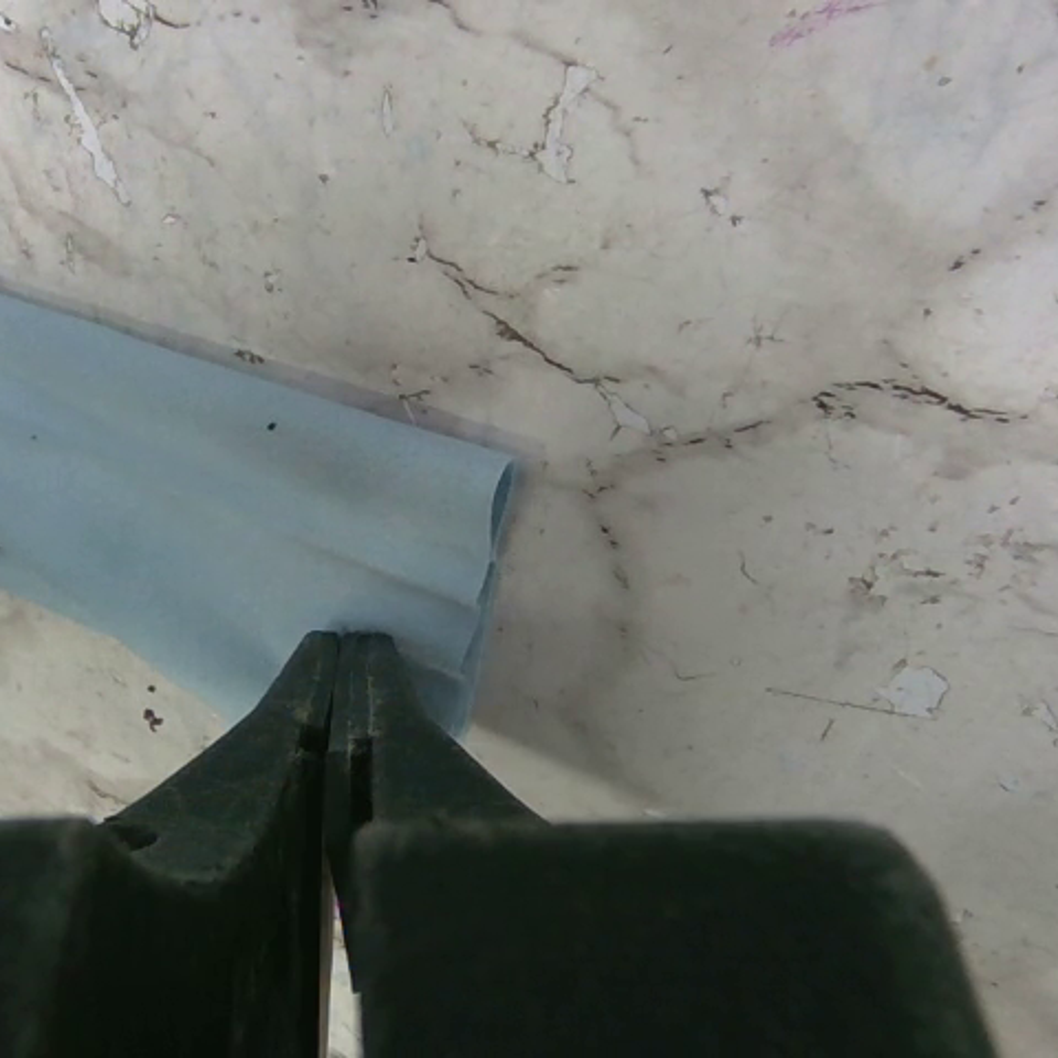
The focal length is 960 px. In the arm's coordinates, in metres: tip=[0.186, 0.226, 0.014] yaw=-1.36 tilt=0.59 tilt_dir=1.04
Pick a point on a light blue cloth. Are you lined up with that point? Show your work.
Light blue cloth: at (223, 516)
Where the gripper would land: (359, 638)
Error right in the picture ≈ -0.022 m
Error up in the picture ≈ 0.019 m
Picture right, in the arm's axes = (cos(yaw), sin(yaw)) = (cos(-1.36), sin(-1.36)) = (0.209, -0.978)
Picture up, in the arm's axes = (-sin(yaw), cos(yaw)) = (0.978, 0.209)
Move = error right × picture right + error up × picture up = -0.022 × (0.209, -0.978) + 0.019 × (0.978, 0.209) = (0.014, 0.025) m
New position = tip + move = (0.186, 0.226) + (0.014, 0.025) = (0.200, 0.251) m
Distance to move = √(0.014² + 0.025²) = 0.029 m
Lined up (within 0.02 m)? 0.029 ≥ 0.02, so no
